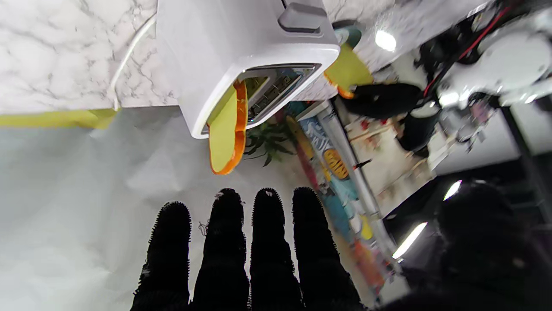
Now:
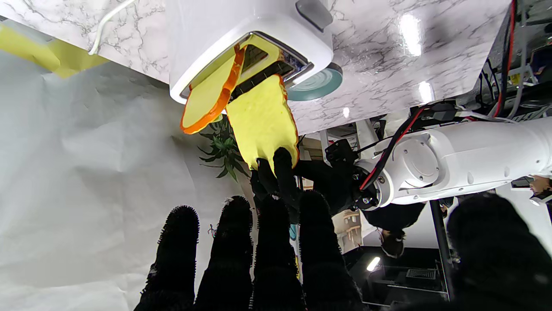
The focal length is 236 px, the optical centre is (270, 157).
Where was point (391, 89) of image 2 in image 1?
[425, 14]
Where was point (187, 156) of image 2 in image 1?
hidden
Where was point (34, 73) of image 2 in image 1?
[81, 135]
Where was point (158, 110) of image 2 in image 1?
hidden
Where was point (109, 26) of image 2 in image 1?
[120, 83]
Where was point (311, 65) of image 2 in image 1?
[318, 64]
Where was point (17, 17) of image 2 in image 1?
[48, 107]
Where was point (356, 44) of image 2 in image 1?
out of view
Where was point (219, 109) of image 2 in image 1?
[239, 155]
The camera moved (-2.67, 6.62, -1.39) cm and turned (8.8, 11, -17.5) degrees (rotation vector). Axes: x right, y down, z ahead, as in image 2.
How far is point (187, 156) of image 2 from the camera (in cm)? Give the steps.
In image 1: hidden, so can't triangulate
Depth by eye ~ 96.4 cm
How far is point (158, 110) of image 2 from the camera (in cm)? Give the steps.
In image 1: hidden, so can't triangulate
Depth by eye ~ 91.6 cm
